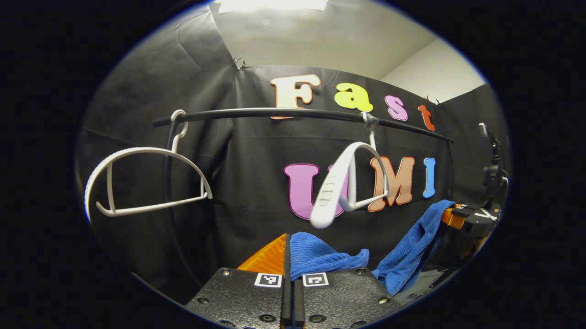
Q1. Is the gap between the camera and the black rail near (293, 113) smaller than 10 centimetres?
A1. no

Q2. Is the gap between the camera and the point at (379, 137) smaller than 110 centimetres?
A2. yes

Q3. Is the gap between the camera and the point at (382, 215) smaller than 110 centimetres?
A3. yes

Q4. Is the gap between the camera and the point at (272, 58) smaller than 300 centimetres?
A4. yes

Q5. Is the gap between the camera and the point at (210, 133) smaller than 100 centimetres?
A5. yes

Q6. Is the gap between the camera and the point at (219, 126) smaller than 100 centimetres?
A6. yes

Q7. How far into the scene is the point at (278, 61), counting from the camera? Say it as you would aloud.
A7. one hundred forty-eight centimetres

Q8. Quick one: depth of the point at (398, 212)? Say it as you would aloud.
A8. sixty centimetres

